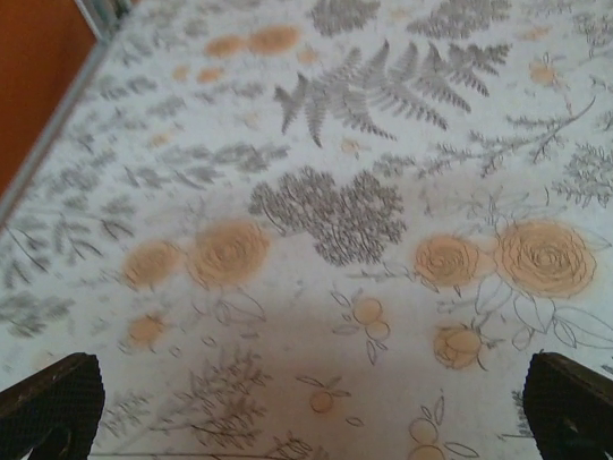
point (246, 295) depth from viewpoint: 20.8 centimetres.
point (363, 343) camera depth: 18.4 centimetres.
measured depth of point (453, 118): 25.3 centimetres.
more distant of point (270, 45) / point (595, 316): Point (270, 45).
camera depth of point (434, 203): 21.9 centimetres.
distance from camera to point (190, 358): 19.3 centimetres.
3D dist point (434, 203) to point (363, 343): 8.1 centimetres.
